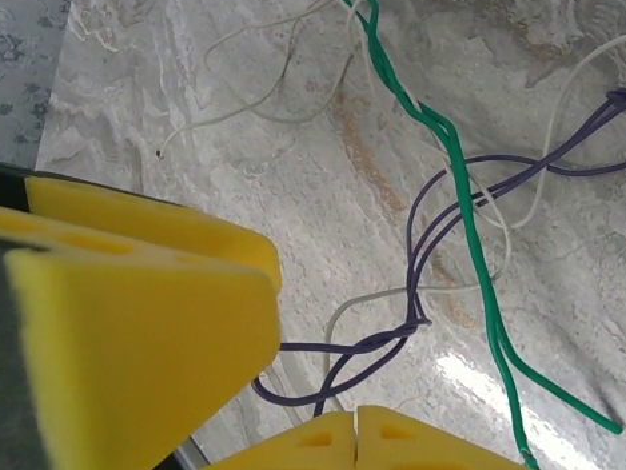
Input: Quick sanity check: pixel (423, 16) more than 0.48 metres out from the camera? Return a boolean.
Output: False
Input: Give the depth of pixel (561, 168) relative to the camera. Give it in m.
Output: 0.168 metres.
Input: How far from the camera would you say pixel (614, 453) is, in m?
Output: 0.156 metres.
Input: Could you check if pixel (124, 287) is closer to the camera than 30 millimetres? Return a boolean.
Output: False
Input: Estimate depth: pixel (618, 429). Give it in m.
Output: 0.154 metres.
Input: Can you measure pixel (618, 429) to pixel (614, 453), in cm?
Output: 0.9 centimetres.
